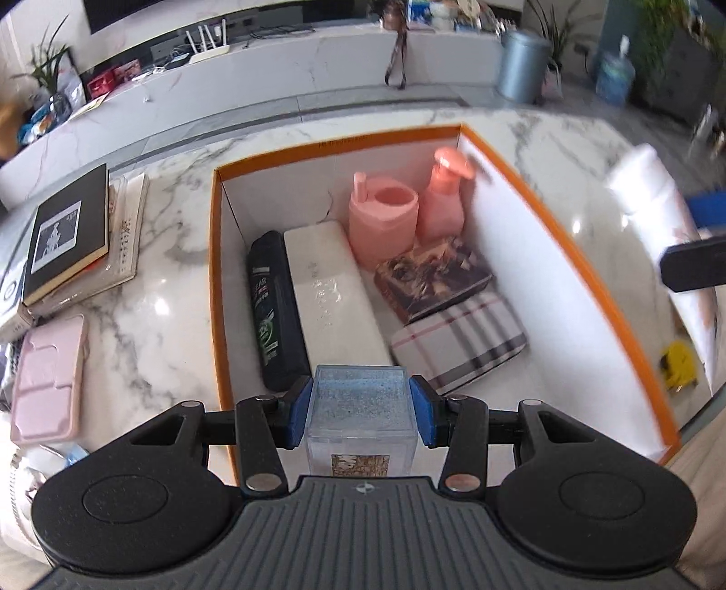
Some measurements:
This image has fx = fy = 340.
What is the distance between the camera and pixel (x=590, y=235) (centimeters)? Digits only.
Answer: 34.2
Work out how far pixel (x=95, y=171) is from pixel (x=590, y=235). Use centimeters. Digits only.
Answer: 68.1
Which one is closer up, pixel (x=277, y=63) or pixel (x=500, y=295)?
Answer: pixel (x=500, y=295)
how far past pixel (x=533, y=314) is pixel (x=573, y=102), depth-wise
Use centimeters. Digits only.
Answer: 129.9
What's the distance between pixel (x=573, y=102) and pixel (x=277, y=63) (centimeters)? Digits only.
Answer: 173.9
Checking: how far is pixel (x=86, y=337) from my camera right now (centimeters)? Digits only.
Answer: 27.1
